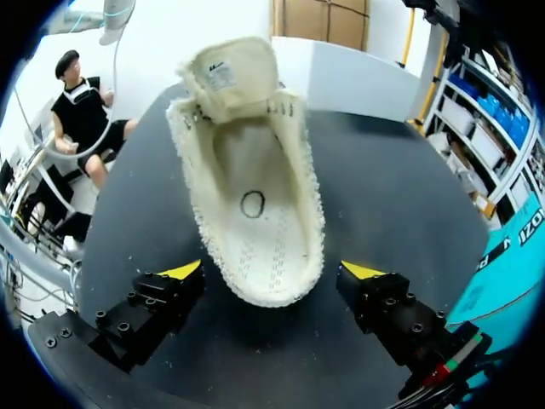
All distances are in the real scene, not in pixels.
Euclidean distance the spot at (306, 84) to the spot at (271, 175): 22 cm
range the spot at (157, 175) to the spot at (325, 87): 31 cm
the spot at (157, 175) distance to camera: 20 cm
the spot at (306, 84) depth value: 28 cm
